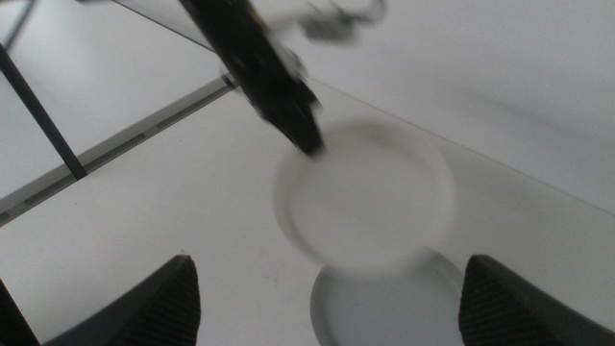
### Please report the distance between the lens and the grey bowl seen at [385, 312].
489 mm

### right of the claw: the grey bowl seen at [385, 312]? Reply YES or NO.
YES

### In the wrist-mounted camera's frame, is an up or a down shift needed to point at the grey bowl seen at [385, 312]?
down

